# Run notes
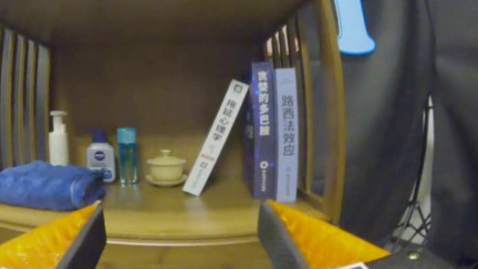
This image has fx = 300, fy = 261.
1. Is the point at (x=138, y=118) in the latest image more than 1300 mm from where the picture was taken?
No
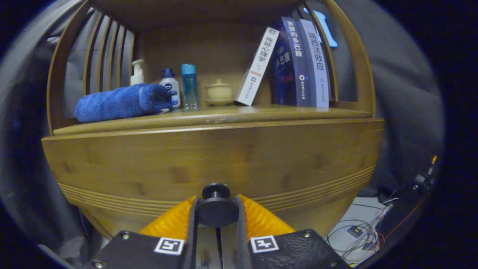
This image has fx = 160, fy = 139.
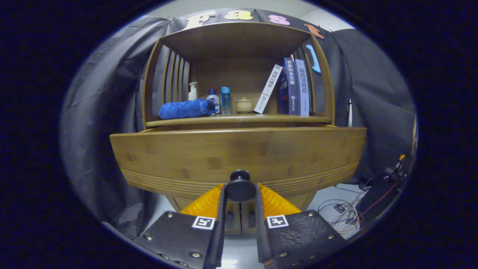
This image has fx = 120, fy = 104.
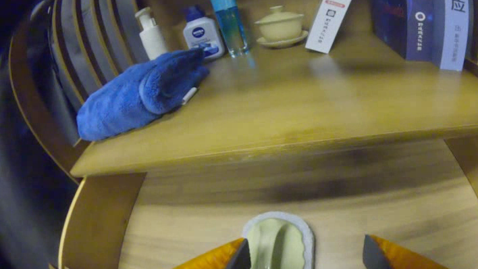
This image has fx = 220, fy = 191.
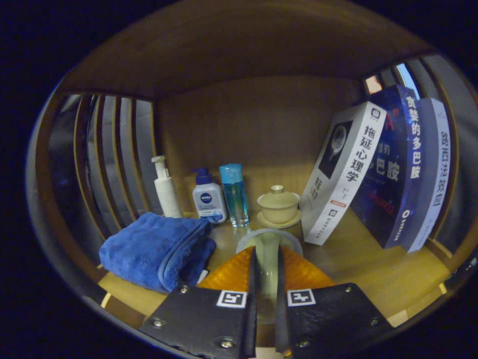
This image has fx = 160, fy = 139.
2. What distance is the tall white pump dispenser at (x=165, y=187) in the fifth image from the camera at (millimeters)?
Approximately 332 mm
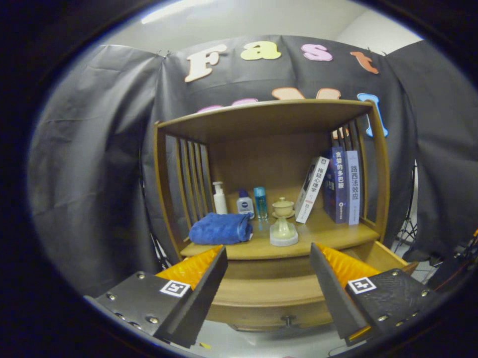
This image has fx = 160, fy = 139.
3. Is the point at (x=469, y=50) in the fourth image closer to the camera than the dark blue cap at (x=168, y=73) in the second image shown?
Yes
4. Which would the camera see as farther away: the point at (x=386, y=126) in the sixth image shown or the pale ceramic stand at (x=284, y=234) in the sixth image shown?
The point at (x=386, y=126) in the sixth image shown
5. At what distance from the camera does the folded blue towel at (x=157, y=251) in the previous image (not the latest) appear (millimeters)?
Approximately 169 mm
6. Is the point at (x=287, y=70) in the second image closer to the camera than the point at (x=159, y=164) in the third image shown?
No
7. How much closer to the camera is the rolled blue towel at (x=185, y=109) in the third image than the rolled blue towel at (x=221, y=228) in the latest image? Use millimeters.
101 mm
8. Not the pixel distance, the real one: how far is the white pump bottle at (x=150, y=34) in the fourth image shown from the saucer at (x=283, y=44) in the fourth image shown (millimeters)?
Approximately 262 mm
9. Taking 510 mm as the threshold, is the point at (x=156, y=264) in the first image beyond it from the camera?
No
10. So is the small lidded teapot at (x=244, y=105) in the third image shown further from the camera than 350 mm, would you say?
Yes
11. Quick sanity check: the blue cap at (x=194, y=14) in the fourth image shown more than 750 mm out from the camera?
No
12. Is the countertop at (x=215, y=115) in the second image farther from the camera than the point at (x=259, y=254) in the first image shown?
No
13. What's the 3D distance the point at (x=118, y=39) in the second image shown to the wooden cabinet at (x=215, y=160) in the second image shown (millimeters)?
Approximately 500 mm
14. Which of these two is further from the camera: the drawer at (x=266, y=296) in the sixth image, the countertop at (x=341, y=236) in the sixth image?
The countertop
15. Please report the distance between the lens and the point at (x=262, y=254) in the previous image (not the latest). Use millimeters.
Approximately 129 mm
